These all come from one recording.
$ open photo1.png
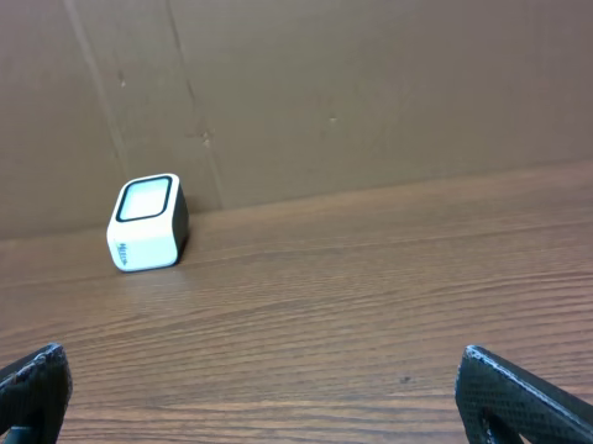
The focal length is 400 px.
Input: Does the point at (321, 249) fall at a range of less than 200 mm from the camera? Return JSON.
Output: {"estimate": false}
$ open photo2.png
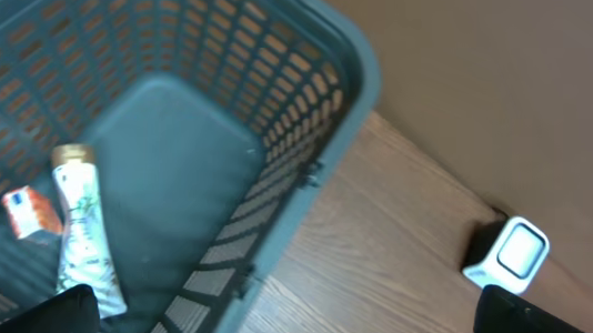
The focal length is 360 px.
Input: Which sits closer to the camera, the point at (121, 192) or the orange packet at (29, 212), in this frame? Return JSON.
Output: {"estimate": "orange packet at (29, 212)"}
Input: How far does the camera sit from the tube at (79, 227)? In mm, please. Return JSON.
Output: {"estimate_mm": 405}
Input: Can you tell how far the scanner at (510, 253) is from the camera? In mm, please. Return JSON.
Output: {"estimate_mm": 620}
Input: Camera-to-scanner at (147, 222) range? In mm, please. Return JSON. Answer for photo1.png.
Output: {"estimate_mm": 495}
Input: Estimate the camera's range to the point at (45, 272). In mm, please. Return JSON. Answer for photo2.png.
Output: {"estimate_mm": 417}
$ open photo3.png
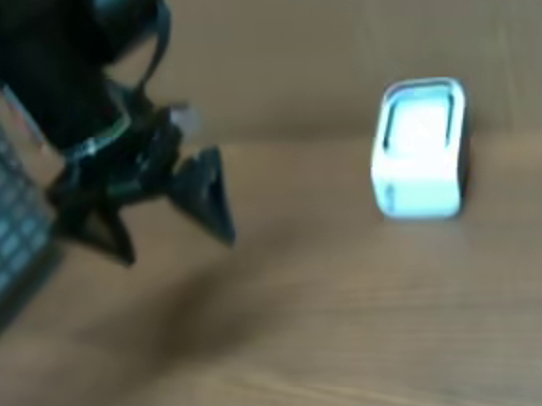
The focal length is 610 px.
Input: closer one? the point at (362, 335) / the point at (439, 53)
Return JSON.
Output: {"estimate": "point at (362, 335)"}
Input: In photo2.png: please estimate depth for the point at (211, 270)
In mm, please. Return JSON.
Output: {"estimate_mm": 371}
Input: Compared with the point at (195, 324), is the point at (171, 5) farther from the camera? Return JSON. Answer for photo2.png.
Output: {"estimate": true}
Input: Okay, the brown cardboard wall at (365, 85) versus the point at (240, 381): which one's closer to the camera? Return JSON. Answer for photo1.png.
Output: {"estimate": "point at (240, 381)"}
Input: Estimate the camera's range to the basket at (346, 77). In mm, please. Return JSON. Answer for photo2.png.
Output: {"estimate_mm": 375}
